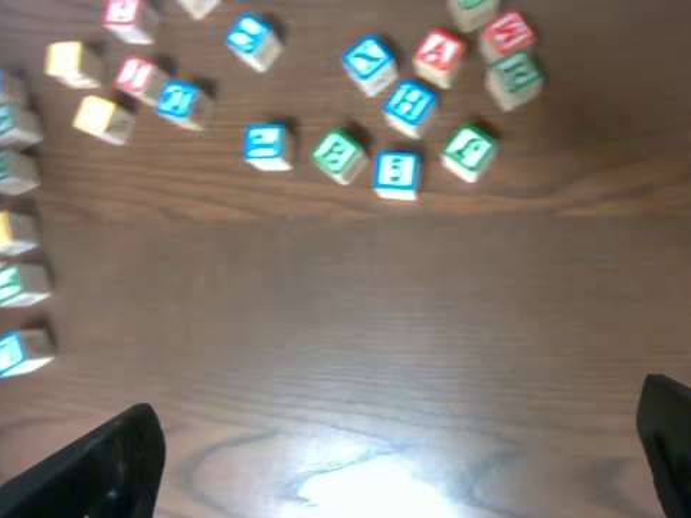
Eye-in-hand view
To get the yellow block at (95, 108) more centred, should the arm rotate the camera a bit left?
yes

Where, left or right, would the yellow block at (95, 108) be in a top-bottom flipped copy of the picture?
left

